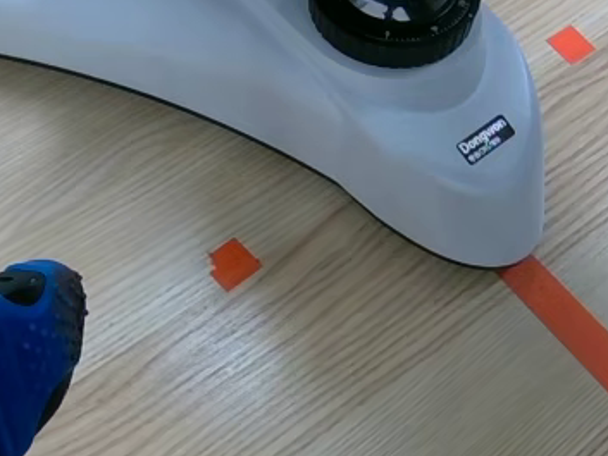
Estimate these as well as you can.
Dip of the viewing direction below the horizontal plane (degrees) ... 61 deg
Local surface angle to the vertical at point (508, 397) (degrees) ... 90 deg
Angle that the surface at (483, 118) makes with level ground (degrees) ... 21 deg
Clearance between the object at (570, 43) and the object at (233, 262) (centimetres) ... 19.4 cm
